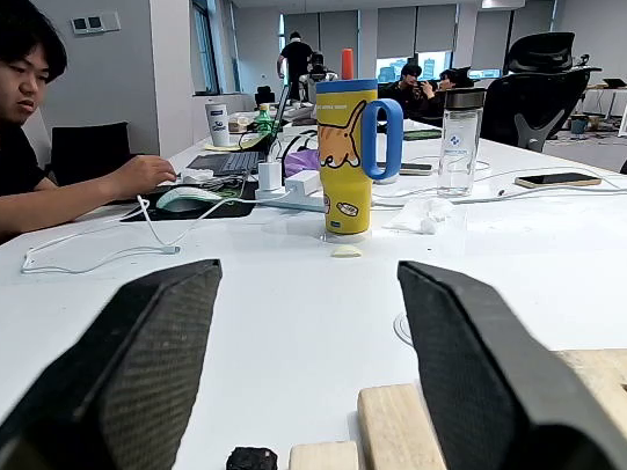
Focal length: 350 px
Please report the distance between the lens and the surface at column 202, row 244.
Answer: 50.8 cm.
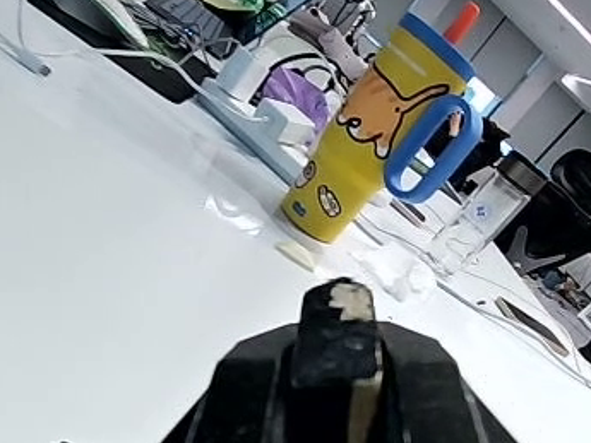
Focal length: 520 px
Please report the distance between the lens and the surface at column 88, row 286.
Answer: 25.4 cm.
